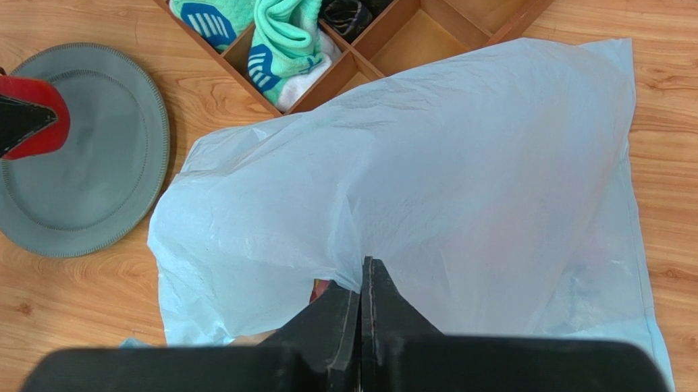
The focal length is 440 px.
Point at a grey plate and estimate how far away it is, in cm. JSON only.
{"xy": [67, 198], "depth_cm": 44.5}
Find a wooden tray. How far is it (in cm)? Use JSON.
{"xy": [455, 14], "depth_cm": 37.1}
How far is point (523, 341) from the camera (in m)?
0.035
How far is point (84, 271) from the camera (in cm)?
44.7
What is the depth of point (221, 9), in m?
0.375
